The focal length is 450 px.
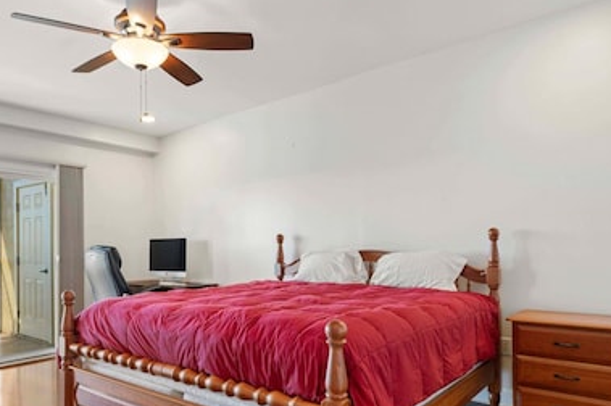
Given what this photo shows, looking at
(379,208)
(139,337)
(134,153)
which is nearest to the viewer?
(139,337)

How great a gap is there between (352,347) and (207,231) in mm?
3839

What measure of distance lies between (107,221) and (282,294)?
3.29 metres

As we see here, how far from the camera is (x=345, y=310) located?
222 centimetres

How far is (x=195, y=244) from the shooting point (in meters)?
5.30

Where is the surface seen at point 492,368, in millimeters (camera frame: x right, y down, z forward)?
(1245, 1120, 3009)

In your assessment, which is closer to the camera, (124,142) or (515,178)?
(515,178)

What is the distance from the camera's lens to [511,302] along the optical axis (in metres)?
3.14

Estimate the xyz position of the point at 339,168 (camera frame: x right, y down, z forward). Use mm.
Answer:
(288, -292, 4105)

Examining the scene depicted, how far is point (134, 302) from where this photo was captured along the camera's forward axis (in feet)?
8.07

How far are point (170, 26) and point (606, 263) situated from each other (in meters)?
3.14

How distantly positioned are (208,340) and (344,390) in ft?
2.25

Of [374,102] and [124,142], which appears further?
[124,142]

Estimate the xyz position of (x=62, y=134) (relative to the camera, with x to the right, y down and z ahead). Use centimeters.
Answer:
(-266, -73, 477)

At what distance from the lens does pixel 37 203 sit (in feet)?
15.8

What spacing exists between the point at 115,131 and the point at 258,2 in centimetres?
321

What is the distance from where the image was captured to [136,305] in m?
2.38

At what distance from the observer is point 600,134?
9.69 ft

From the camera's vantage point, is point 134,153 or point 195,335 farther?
point 134,153

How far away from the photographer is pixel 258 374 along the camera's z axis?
173cm

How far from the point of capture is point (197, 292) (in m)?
2.96

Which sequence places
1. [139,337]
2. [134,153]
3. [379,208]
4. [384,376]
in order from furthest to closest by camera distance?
[134,153] → [379,208] → [139,337] → [384,376]

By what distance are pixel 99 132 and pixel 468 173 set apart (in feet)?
13.1
